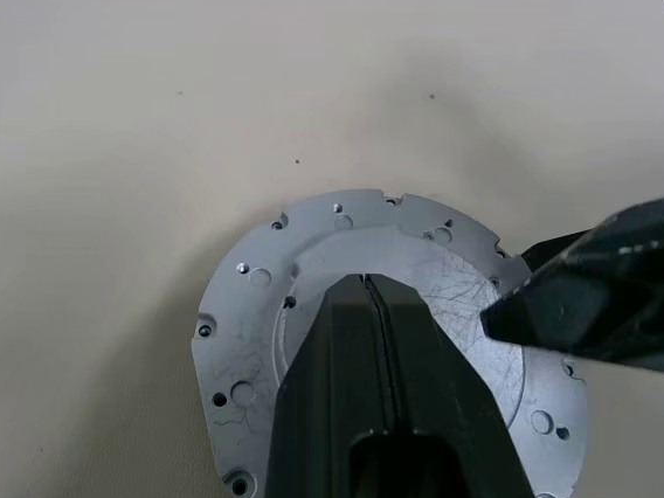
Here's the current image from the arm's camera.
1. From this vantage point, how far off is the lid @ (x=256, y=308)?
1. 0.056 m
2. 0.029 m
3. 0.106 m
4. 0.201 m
3. 0.106 m
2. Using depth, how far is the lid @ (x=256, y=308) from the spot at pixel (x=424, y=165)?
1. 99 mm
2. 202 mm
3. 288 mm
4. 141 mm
1. 99 mm
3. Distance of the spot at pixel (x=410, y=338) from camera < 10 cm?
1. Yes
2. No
1. Yes
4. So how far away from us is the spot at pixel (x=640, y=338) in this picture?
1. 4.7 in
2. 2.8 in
2. 2.8 in
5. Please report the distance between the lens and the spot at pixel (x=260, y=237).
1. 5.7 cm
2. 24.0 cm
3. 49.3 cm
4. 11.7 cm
4. 11.7 cm
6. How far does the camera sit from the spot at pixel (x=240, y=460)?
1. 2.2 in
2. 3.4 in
2. 3.4 in
